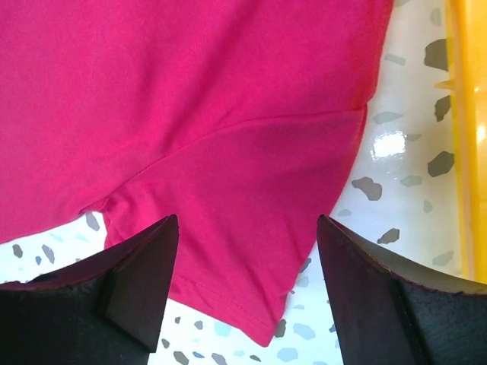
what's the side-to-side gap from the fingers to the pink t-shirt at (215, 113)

Left: 2.0 centimetres.

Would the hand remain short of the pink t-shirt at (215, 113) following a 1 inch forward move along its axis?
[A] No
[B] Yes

B

